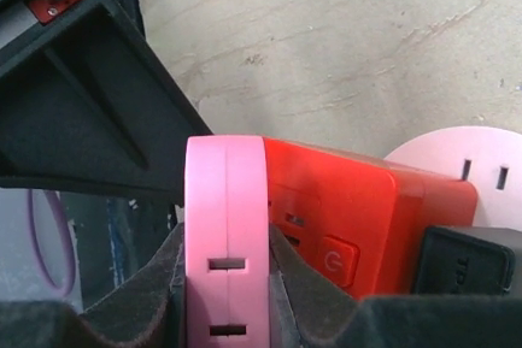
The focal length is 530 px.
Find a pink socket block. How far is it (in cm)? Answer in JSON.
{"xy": [224, 166], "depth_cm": 10.4}
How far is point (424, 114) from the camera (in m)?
0.232
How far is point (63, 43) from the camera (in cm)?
15.3
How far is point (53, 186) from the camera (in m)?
0.157
